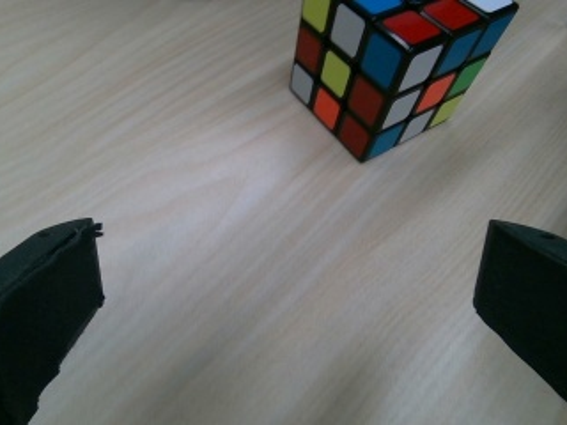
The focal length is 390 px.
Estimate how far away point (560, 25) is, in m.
0.23
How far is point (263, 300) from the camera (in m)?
0.14
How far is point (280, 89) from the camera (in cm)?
19.2
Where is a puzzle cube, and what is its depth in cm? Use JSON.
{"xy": [396, 66], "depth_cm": 12.9}
